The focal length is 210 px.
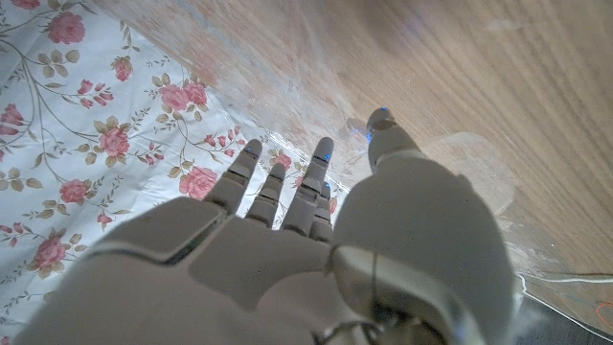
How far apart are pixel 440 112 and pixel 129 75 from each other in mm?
617

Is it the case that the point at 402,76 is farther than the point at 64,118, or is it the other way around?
the point at 64,118

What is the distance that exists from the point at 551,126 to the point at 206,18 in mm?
333

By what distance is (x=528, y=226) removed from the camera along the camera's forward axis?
0.259 metres

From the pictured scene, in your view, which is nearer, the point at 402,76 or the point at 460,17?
the point at 460,17

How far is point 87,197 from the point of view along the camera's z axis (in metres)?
0.474

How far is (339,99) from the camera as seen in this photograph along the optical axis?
24.4 cm

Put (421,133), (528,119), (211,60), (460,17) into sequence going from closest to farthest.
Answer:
(460,17) → (528,119) → (421,133) → (211,60)

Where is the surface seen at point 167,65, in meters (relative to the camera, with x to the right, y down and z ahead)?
(-0.336, -0.248, 0.499)

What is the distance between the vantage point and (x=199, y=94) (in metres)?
0.528

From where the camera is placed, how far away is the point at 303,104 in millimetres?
306

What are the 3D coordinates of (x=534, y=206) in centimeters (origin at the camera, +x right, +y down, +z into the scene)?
(23.2, 2.5, 21.9)

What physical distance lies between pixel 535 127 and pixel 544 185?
0.247 feet

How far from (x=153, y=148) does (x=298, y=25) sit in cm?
48.7

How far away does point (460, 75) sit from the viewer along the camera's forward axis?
14.3 cm

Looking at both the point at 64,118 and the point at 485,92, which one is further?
the point at 64,118

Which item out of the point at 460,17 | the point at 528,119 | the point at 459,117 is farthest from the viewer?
the point at 459,117

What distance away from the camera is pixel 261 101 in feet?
1.291

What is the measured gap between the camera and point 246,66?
30.3 cm

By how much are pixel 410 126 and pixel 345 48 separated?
98mm

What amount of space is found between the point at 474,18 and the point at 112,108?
25.41 inches

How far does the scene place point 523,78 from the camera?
12.4cm

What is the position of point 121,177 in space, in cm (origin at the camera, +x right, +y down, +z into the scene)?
(-43.4, -0.5, 48.8)
